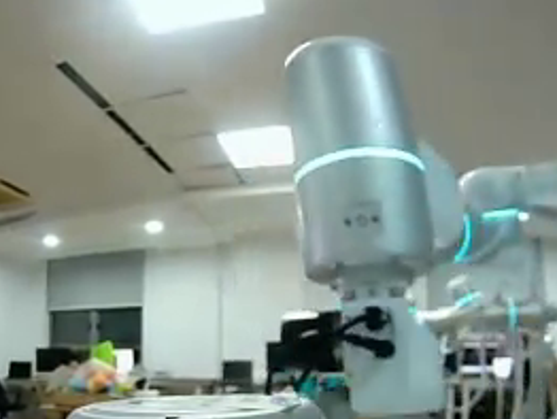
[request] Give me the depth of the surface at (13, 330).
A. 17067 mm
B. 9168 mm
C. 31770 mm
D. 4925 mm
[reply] D
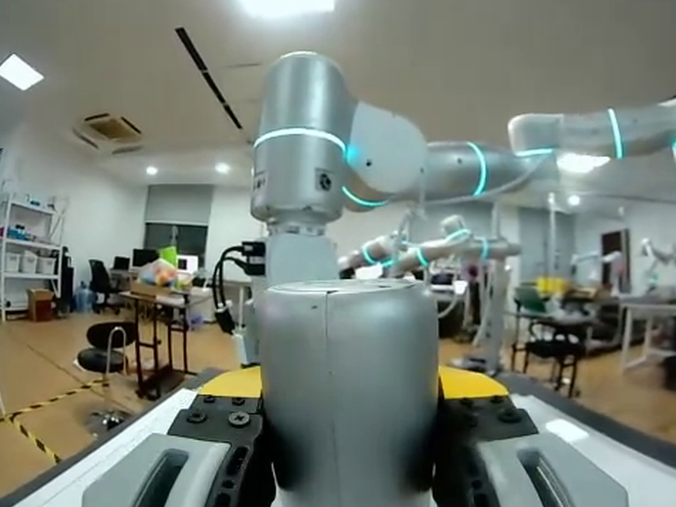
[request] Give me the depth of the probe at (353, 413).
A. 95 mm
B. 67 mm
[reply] B
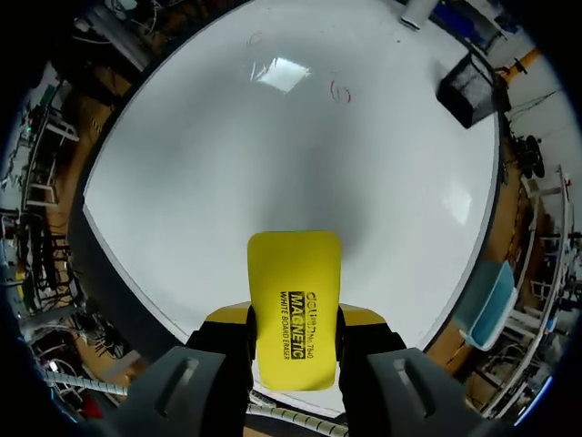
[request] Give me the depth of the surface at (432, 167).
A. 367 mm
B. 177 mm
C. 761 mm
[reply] B
